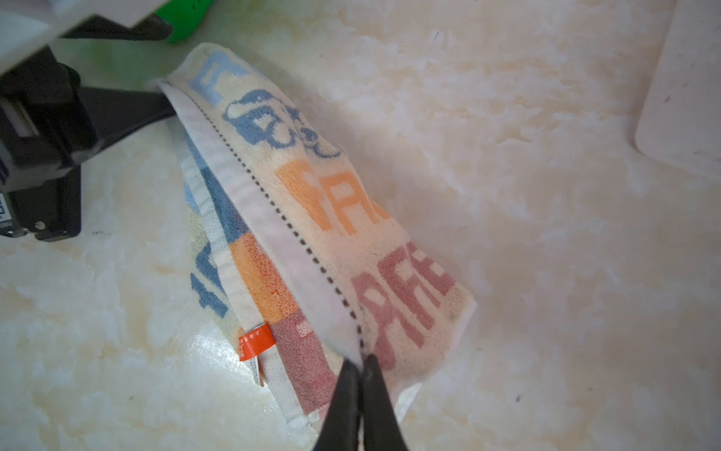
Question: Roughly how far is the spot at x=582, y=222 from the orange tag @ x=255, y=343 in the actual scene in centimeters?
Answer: About 25.2 cm.

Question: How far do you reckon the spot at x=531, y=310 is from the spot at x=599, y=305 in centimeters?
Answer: About 4.8 cm.

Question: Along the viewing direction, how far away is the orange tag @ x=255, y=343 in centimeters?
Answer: About 17.6 cm.

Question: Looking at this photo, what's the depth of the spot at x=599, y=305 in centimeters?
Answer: About 18.0 cm.

